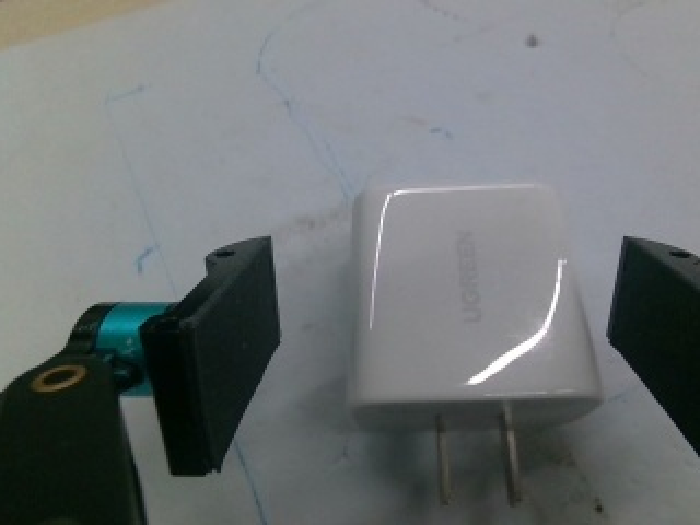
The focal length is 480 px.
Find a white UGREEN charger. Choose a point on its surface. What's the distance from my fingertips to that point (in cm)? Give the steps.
Where the fingertips would meet: at (443, 294), depth: about 11.4 cm
White UGREEN charger: at (471, 357), depth: about 9.3 cm
Forward = object depth - fingertip depth = 9.3 - 11.4 = -2.1 cm
Right of the fingertips: about 0.4 cm
Down from the fingertips: about 1.1 cm
Distance = sqrt(forward^2 + right^2 + down^2) = sqrt((-2.1)^2 + 0.4^2 + 1.1^2) = 2.4 cm
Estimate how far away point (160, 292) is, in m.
0.123
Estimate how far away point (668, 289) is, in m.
0.079
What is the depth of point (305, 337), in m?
0.117
